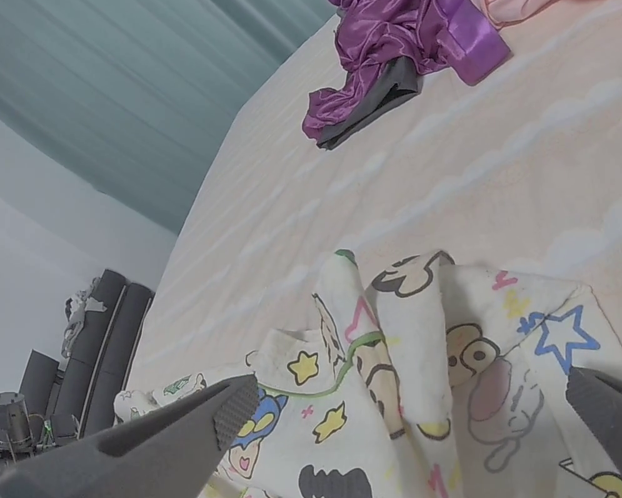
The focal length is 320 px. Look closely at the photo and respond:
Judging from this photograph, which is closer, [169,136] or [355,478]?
[355,478]

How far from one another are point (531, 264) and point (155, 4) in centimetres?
178.9

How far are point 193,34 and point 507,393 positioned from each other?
5.759ft

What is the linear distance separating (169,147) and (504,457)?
6.997ft

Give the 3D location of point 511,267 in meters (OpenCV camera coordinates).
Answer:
(0.087, 0.010, 0.125)

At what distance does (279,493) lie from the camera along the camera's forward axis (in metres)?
0.151

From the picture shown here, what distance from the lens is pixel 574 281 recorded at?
0.318 ft

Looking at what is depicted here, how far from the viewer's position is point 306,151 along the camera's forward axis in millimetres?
408

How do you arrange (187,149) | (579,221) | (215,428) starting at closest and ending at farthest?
(215,428) < (579,221) < (187,149)

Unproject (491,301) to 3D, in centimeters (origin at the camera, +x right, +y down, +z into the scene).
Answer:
(6.6, 2.1, 10.8)

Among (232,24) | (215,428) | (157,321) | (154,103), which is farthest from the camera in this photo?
(154,103)

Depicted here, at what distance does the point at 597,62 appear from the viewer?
120mm

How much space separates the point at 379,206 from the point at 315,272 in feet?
0.238

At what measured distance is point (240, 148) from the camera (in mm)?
809

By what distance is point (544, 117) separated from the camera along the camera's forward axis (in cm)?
14.0

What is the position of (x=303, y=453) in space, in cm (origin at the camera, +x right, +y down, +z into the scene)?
(-0.8, 9.9, 14.7)

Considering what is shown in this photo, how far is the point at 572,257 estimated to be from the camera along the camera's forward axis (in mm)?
102

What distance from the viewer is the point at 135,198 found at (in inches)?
86.17

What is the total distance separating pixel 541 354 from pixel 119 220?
2.451m

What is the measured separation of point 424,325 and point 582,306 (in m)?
0.062

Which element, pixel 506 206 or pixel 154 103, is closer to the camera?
pixel 506 206

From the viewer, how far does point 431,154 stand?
0.689 ft

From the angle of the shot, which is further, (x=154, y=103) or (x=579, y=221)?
(x=154, y=103)
